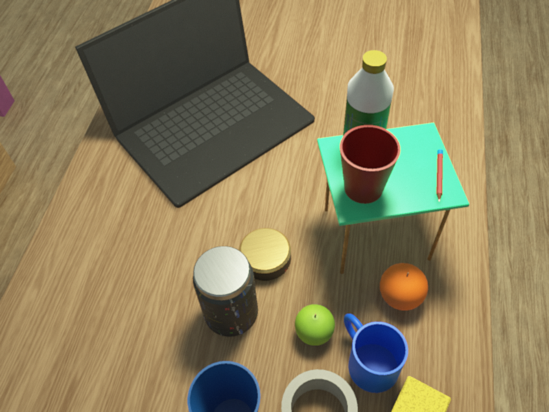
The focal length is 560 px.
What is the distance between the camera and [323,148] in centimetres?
83.8

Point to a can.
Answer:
(267, 253)

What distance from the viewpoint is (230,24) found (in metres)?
1.110

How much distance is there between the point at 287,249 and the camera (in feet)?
2.956

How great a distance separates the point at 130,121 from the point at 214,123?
0.164m

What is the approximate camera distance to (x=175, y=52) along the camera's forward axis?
1.065 metres

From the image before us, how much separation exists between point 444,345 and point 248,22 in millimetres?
846

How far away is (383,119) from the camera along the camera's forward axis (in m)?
0.761

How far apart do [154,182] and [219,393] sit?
0.419 meters

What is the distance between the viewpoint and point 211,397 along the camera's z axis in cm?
76.3

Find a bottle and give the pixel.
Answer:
(369, 94)

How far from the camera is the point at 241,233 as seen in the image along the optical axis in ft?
3.160

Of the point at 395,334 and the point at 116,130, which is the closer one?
the point at 395,334

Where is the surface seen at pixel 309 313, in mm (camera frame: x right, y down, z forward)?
(51, 157, 816)

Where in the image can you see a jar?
(226, 290)

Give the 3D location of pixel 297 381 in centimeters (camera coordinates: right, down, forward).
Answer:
(3.2, 24.0, 76.5)

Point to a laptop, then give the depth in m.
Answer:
(188, 95), 1.146 m

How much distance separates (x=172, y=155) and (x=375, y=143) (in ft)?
1.447

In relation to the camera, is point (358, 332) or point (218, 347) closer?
point (358, 332)

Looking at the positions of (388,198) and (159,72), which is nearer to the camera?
(388,198)

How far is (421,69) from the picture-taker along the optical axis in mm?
1185
